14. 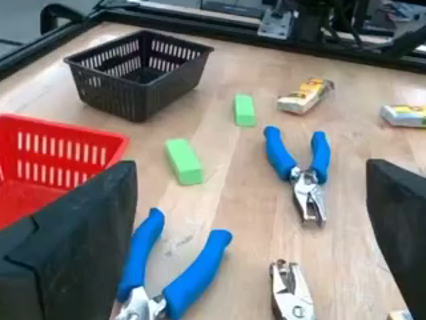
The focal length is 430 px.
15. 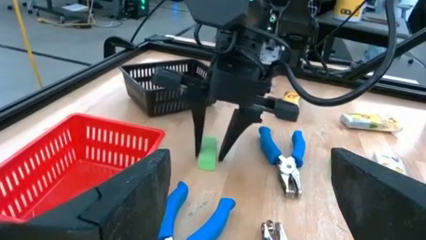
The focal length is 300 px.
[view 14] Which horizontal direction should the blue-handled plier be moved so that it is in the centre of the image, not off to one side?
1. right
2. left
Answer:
1
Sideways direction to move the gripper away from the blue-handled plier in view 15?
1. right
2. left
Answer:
2
